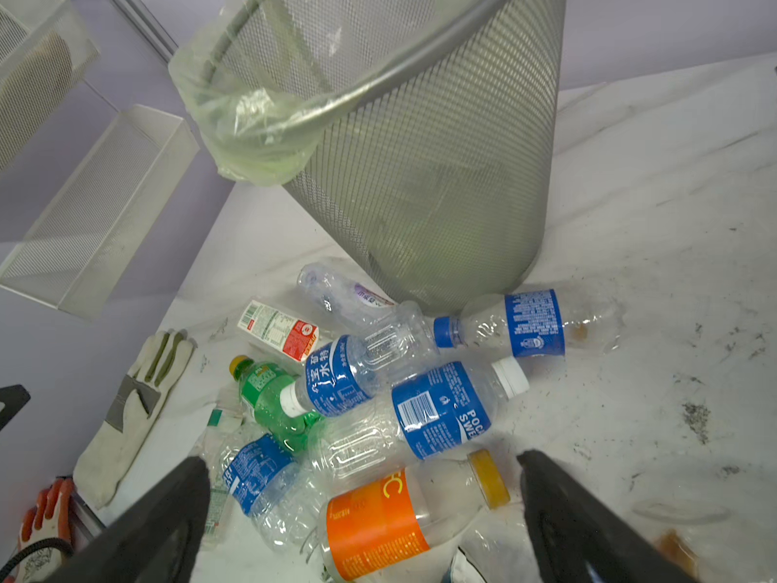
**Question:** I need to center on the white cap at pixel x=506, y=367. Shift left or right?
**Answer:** Right

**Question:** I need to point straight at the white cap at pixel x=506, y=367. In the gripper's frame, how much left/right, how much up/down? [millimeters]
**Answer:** Right 131 millimeters / down 104 millimeters

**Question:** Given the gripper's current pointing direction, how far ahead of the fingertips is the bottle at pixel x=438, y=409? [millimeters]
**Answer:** About 142 millimeters

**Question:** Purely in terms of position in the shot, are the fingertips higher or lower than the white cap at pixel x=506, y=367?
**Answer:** Lower

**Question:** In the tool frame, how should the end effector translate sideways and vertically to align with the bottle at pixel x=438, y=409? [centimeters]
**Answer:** Right 7.0 centimeters / down 13.0 centimeters

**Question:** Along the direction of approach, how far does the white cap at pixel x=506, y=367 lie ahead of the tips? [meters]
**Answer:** About 0.162 meters

